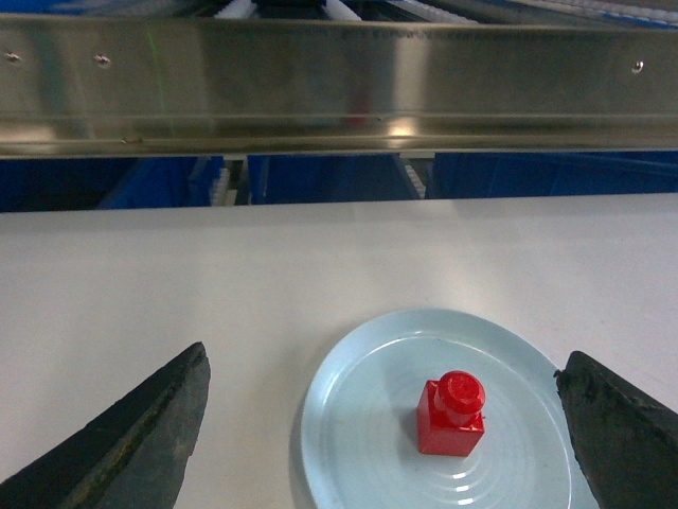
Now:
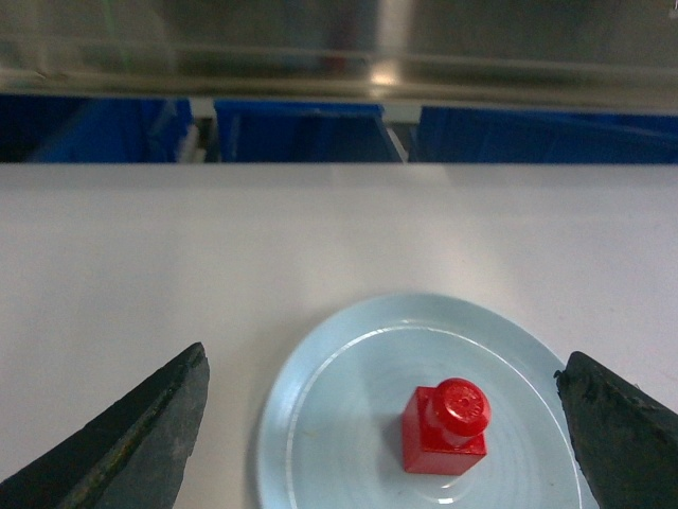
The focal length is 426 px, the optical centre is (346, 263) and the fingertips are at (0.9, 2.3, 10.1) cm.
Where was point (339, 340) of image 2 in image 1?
[363, 349]
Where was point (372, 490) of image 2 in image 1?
[393, 466]
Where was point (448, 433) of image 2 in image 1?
[451, 413]
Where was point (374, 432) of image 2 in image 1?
[394, 421]
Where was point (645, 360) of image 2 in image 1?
[630, 363]
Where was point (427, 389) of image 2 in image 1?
[435, 382]
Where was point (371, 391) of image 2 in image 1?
[391, 389]
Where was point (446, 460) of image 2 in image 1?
[452, 438]
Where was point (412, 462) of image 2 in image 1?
[425, 443]
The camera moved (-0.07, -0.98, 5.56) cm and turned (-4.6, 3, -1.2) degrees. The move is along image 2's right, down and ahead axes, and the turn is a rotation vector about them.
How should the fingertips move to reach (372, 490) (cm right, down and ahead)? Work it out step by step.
Match in image 1: (393, 466)
Lens distortion: small
Corrected for the turn = (393, 466) rotated by (4.6, -3, 1.2) degrees = (366, 425)
Parallax in y = 425 - 490 = -65 px
Pixels from centre = 425 - 263 = 162 px
Depth = (focal length × move down - pixels from centre × move ahead) / parallax = (426 × (-0.98) - 162 × 5.56) / (-65) = (-417.48 - 900.72) / (-65) = -1318.2 / (-65) = 20.3 cm
Right of the camera = (x - centre x) × depth / focal length = (372 - 346) × 20.3 / 426 = 1.2 cm
Down from the camera = (y - centre y) × depth / focal length = (490 - 263) × 20.3 / 426 = 10.8 cm
Offset = (right, down, depth) - fingertips = (1.2, 10.8, 20.3) - (0.9, 2.3, 10.1) = (0.3, 8.5, 10.2) cm
Is that point where the fingertips would close? no
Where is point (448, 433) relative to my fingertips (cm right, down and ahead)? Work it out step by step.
Match in image 1: (451, 413)
Lens distortion: small
Corrected for the turn = (451, 413) rotated by (4.6, -3, 1.2) degrees = (423, 376)
Parallax in y = 376 - 433 = -57 px
Pixels from centre = 376 - 263 = 113 px
Depth = (focal length × move down - pixels from centre × move ahead) / parallax = (426 × (-0.98) - 113 × 5.56) / (-57) = (-417.48 - 628.28) / (-57) = -1045.76 / (-57) = 18.3 cm
Right of the camera = (x - centre x) × depth / focal length = (448 - 346) × 18.3 / 426 = 4.4 cm
Down from the camera = (y - centre y) × depth / focal length = (433 - 263) × 18.3 / 426 = 7.3 cm
Offset = (right, down, depth) - fingertips = (4.4, 7.3, 18.3) - (0.9, 2.3, 10.1) = (3.5, 5.0, 8.2) cm
Is that point where the fingertips would close? no
